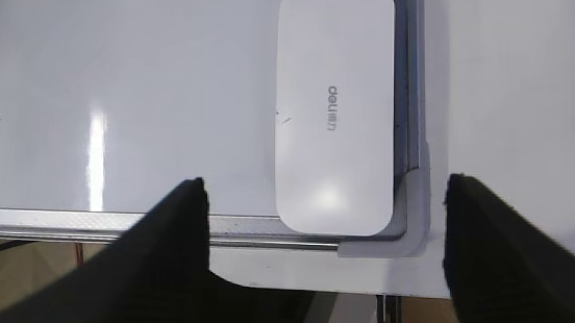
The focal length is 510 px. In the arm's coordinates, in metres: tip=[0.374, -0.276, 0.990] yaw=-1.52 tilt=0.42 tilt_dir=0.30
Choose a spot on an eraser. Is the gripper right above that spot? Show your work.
Eraser: pixel (335, 106)
Going straight down, the gripper lands at: (348, 148)
Error right in the picture ≈ -0.007 m
Error up in the picture ≈ 0.021 m
Picture right, in the arm's axes = (cos(yaw), sin(yaw)) = (cos(-1.52), sin(-1.52)) = (0.051, -0.999)
Picture up, in the arm's axes = (-sin(yaw), cos(yaw)) = (0.999, 0.051)
Move = error right × picture right + error up × picture up = -0.007 × (0.051, -0.999) + 0.021 × (0.999, 0.051) = (0.021, 0.008) m
New position = tip + move = (0.374, -0.276) + (0.021, 0.008) = (0.395, -0.268) m
Distance to move = √(0.021² + 0.008²) = 0.022 m
Lined up (within 0.02 m)? 0.022 ≥ 0.02, so no
